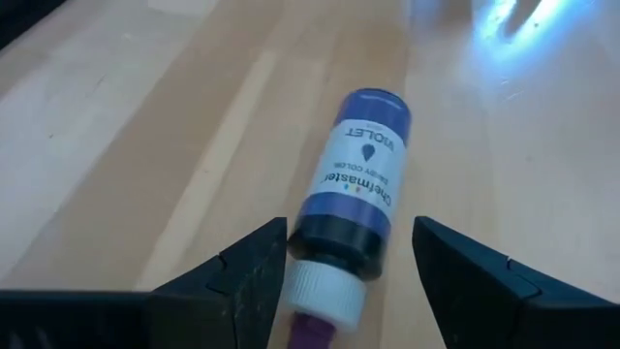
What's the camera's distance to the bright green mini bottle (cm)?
Bright green mini bottle not found.
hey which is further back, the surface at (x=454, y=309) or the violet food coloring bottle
violet food coloring bottle
